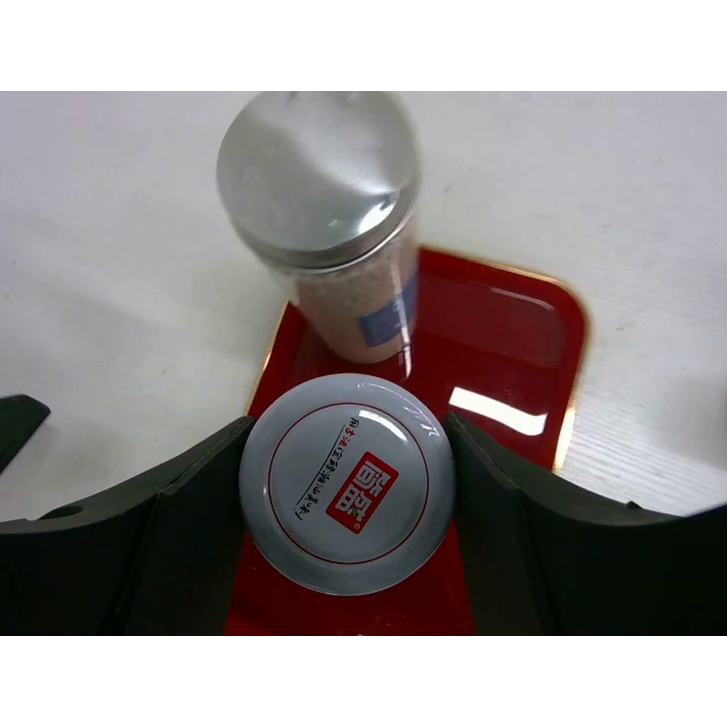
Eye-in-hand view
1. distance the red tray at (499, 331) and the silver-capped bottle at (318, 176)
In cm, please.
17 cm
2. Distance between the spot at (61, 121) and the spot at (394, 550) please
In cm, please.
40 cm
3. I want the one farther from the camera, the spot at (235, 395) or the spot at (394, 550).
The spot at (235, 395)
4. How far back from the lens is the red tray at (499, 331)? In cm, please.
27 cm
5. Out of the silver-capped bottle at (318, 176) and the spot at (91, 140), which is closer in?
The silver-capped bottle at (318, 176)
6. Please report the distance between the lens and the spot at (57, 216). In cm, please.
32 cm
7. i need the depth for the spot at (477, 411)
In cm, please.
26 cm
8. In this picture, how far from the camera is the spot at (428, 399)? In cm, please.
26 cm
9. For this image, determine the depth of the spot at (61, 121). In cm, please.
33 cm
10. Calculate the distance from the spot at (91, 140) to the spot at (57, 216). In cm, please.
6 cm
